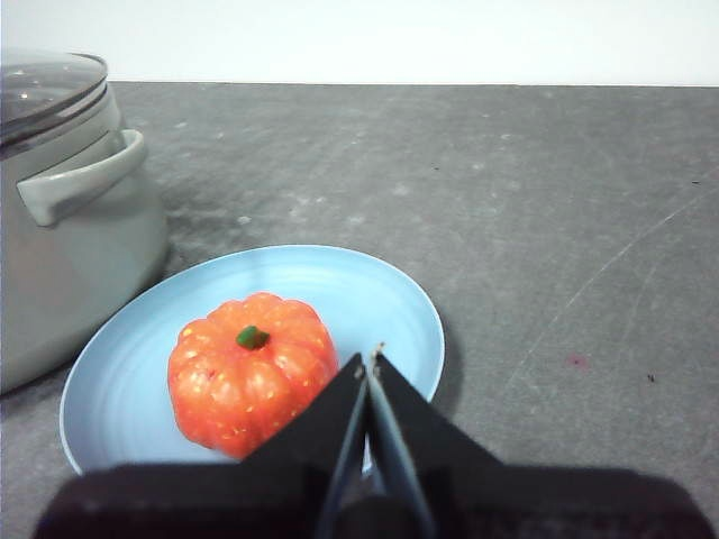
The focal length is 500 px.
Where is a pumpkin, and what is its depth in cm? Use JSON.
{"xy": [249, 372], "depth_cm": 21.9}
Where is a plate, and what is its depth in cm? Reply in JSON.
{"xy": [371, 297], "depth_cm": 32.7}
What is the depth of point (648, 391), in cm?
26.2
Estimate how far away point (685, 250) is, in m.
0.356
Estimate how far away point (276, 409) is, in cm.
21.4
